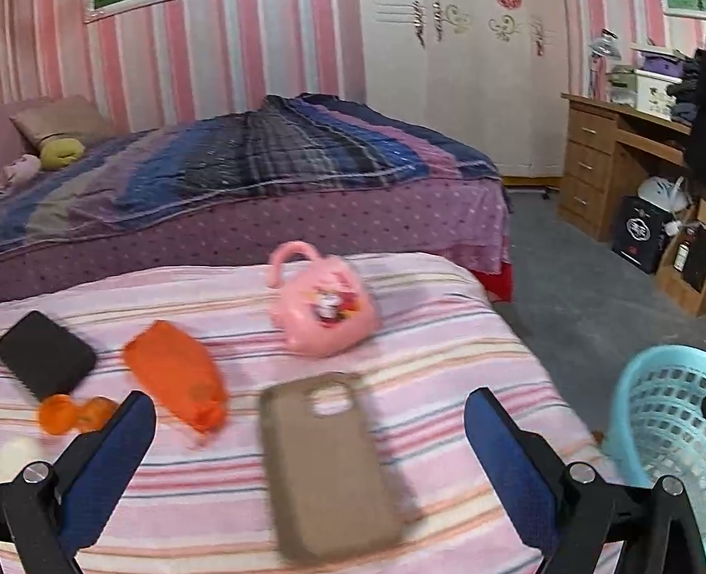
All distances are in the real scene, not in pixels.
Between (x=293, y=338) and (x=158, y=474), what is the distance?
0.150 metres

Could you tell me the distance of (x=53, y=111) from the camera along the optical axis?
1.735 meters

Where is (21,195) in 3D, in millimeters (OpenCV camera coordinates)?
(-1177, -340, 946)

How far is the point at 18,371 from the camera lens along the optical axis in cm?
26.6

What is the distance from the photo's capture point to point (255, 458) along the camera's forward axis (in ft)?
0.777

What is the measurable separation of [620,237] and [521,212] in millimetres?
636

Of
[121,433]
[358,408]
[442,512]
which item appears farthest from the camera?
[358,408]

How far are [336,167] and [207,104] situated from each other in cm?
205.1

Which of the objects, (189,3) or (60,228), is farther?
(189,3)

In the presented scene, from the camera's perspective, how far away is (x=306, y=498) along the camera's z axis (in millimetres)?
210

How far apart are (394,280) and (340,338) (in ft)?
0.433

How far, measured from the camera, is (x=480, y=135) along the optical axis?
2.274 m

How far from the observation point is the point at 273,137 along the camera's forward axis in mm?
1128

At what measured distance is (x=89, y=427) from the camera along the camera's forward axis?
22.6cm

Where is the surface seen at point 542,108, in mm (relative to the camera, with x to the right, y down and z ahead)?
(1372, -1237, 2230)

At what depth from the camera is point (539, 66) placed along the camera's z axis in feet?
6.820

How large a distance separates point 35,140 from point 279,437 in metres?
2.512

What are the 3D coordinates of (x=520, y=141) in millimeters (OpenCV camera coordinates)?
(1191, -1002, 2334)

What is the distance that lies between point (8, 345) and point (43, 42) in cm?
306.7

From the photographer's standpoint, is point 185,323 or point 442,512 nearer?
point 442,512

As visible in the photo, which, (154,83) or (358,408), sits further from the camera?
(154,83)

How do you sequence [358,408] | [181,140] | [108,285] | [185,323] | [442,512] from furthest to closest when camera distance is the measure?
[181,140] → [108,285] → [185,323] → [358,408] → [442,512]

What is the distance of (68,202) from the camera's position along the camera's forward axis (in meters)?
0.802
